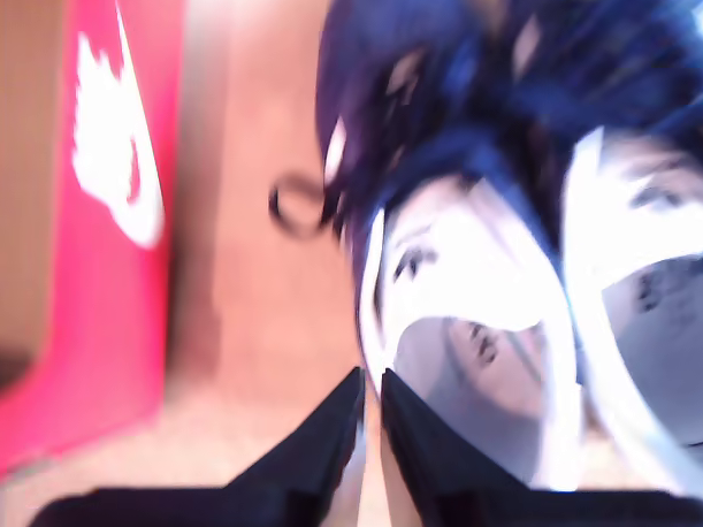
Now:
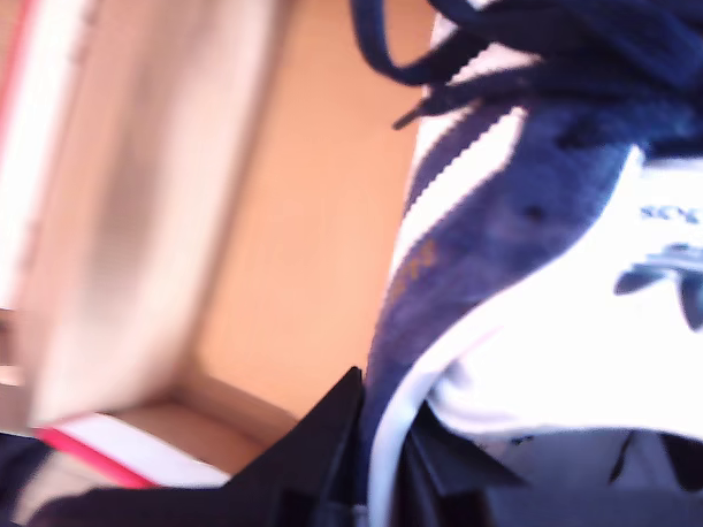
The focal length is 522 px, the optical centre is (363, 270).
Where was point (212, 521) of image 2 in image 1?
on the gripper
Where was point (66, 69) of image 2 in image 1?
out of view
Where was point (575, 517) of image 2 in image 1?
on the gripper
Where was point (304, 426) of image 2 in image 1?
on the gripper
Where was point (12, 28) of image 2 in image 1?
out of view
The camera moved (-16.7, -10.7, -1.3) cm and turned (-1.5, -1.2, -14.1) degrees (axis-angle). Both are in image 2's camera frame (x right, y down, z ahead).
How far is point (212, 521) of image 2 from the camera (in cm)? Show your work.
Same point in image 1: it moves with the camera, so can't triangulate
Depth by eye ≈ 5.3 cm
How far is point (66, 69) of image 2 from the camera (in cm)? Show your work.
Same point in image 1: out of view, so can't triangulate
Depth by eye ≈ 42.8 cm
